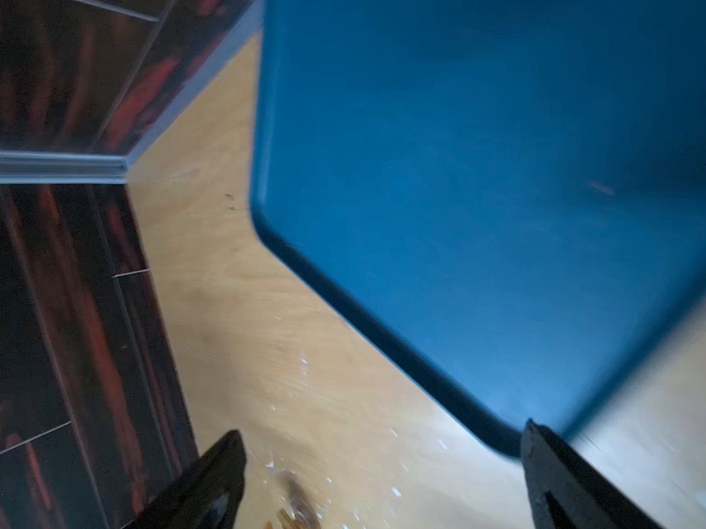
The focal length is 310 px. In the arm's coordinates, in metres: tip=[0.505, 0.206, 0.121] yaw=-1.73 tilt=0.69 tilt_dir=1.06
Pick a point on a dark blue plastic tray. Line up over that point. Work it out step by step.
Dark blue plastic tray: pixel (522, 169)
Where the gripper would land: (497, 328)
Gap right in the image ≈ 0.005 m
Gap up in the image ≈ 0.082 m
Image right, in the arm's axes = (cos(yaw), sin(yaw)) = (cos(-1.73), sin(-1.73)) = (-0.159, -0.987)
Image up, in the arm's axes = (-sin(yaw), cos(yaw)) = (0.987, -0.159)
Move = gap right × image right + gap up × image up = 0.005 × (-0.159, -0.987) + 0.082 × (0.987, -0.159) = (0.080, -0.018) m
Target = tip + move = (0.505, 0.206) + (0.080, -0.018) = (0.585, 0.188) m
Distance to move = √(0.080² + (-0.018)²) = 0.082 m
Lined up already (within 0.02 m)? 0.082 ≥ 0.02, so no
